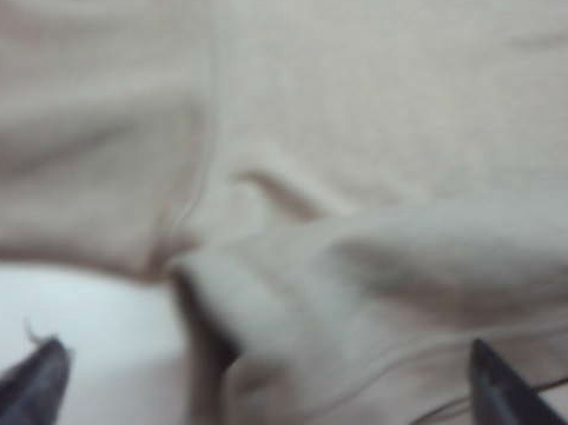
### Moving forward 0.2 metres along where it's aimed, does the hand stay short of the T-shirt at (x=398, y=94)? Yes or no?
no

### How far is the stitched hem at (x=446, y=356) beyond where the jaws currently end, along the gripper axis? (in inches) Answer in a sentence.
Depth-wise, along the approach, the stitched hem at (x=446, y=356) lies in front of the fingers by 2.2 inches.

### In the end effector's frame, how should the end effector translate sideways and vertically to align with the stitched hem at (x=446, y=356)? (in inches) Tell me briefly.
Move 2.0 inches right and 2.6 inches down.

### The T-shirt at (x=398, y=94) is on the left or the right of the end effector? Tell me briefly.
The T-shirt at (x=398, y=94) is positioned to the gripper's right.

